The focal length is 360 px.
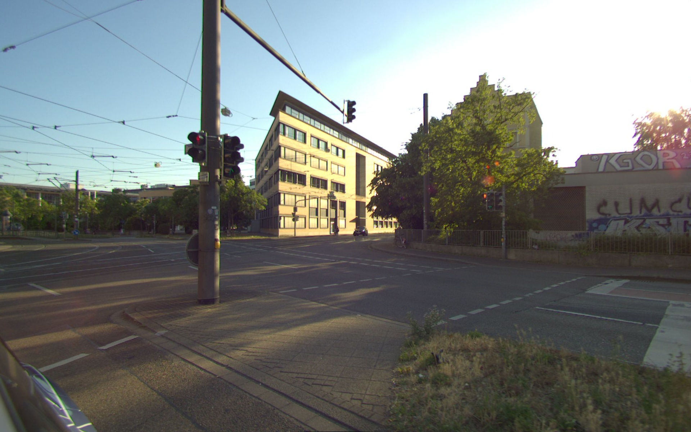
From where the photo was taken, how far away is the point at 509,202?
62.9 feet

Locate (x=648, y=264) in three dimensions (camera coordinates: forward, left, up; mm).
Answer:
(13791, -11832, -1868)

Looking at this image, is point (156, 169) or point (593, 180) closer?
point (593, 180)

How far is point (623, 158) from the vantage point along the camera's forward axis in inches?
956

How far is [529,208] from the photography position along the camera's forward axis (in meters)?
25.2

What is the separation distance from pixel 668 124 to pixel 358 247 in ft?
144

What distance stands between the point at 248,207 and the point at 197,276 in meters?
37.0

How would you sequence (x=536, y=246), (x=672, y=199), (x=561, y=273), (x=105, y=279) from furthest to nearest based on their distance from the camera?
(x=672, y=199) > (x=536, y=246) > (x=561, y=273) > (x=105, y=279)

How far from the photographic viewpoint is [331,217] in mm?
69385

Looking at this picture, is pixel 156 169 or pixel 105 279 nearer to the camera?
pixel 105 279

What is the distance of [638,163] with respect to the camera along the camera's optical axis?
2389 centimetres

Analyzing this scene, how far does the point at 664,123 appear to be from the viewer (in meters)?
46.0

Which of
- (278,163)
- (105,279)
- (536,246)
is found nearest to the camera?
(105,279)

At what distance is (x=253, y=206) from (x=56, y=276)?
121ft

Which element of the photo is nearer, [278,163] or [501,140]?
[501,140]

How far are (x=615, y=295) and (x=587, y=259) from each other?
745 centimetres

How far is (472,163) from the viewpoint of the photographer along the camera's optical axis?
19845 mm

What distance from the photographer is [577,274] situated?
13.3m

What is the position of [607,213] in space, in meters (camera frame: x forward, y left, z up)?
(23.31, -17.37, 0.08)

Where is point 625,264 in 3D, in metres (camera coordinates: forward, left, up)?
(14.23, -11.32, -1.93)

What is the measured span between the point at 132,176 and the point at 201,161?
948 inches

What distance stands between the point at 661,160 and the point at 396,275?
22.8 meters

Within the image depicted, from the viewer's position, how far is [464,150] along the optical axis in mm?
19703
